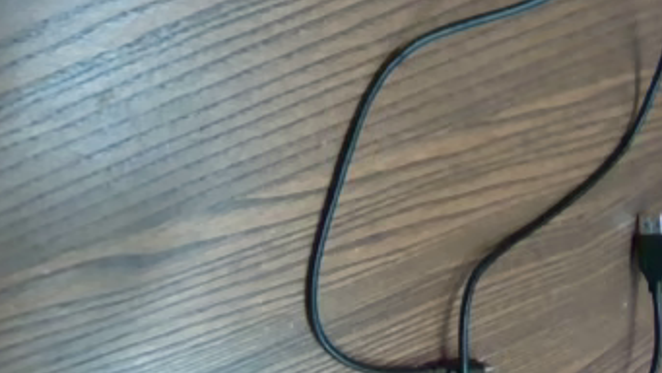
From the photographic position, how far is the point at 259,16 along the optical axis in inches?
10.92

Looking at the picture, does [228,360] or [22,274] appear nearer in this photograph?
[22,274]

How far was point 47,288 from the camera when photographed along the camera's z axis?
0.247 meters

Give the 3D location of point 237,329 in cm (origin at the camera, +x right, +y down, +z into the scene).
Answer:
(-4.4, 6.7, 29.0)

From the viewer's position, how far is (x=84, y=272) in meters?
0.254

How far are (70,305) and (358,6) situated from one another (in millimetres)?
186

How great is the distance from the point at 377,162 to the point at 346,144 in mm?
20

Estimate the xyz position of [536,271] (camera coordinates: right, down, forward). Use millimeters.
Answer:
(117, 49, 374)

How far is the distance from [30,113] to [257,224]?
0.108 meters

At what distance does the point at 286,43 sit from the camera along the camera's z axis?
0.285m

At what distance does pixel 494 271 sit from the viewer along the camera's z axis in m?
0.359

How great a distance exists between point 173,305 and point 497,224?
183 mm

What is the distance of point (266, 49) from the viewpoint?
28.1 centimetres

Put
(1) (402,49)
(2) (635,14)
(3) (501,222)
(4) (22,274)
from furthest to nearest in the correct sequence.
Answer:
(2) (635,14), (3) (501,222), (1) (402,49), (4) (22,274)

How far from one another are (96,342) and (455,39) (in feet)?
0.738

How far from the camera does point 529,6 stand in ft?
1.138

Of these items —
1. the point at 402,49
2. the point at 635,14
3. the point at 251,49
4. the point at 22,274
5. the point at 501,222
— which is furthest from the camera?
the point at 635,14

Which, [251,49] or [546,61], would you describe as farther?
[546,61]

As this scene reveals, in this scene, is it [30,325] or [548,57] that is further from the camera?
[548,57]

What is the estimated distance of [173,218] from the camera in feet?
0.883

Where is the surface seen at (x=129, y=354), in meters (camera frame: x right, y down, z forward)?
(-0.088, 0.073, 0.267)

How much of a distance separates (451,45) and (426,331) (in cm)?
14.9

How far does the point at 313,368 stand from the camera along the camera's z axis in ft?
1.023
